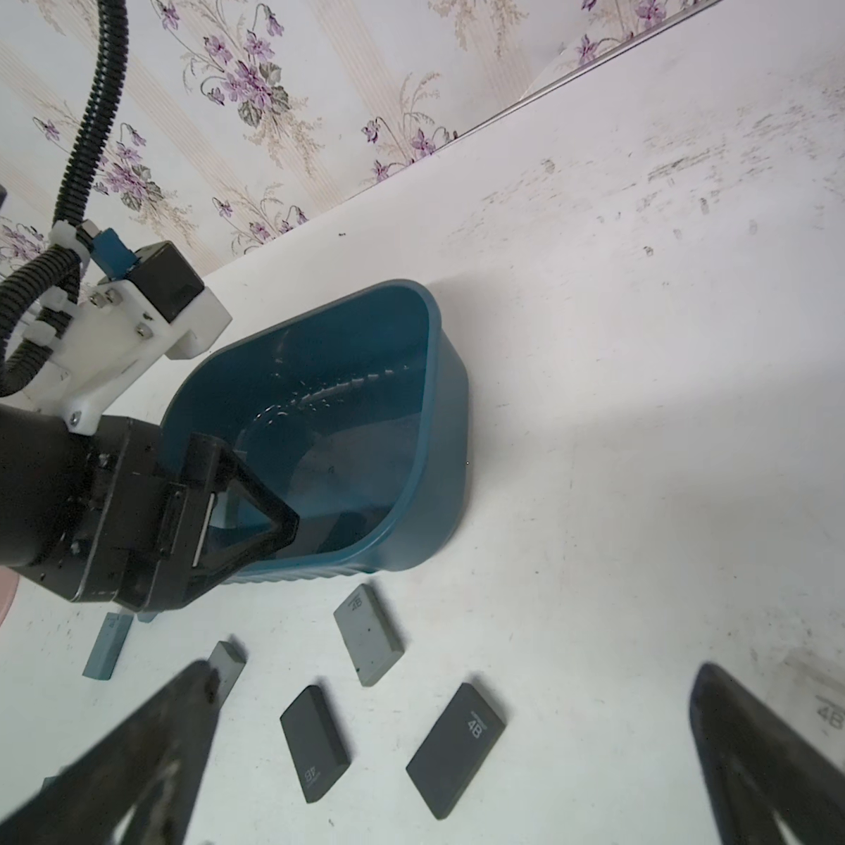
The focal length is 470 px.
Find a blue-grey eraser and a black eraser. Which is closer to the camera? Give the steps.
Blue-grey eraser: at (113, 631), depth ~ 37.6 cm
Black eraser: at (465, 731), depth ~ 21.6 cm
Depths: 21.6 < 37.6
Closer to the camera: black eraser
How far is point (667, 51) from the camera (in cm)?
37.1
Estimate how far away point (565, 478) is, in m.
0.254
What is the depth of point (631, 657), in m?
0.203
